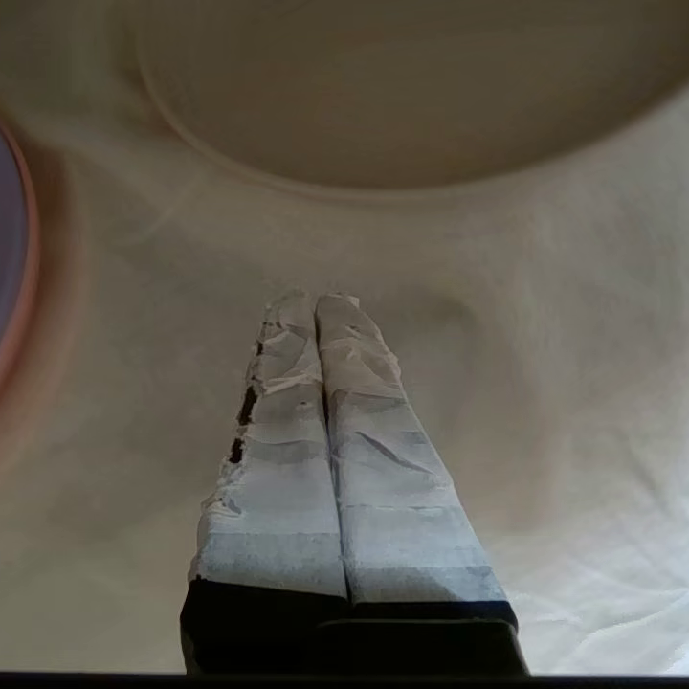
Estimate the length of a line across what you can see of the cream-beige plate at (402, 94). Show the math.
True size ≈ 18.1 cm
Edges: (152, 94), (670, 94)
Size in the image = 670 - 152 = 518 px
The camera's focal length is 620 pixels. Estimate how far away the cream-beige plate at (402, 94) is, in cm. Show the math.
Depth = focal length * true size / size in the image = 620 * 18.1 / 518 = 21.7 cm
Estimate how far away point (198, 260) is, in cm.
23.1
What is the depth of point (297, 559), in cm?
7.8
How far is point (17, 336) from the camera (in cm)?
21.4
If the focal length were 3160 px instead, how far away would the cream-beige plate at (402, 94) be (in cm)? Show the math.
Depth = focal length * true size / size in the image = 3160 * 18.1 / 518 = 110.4 cm
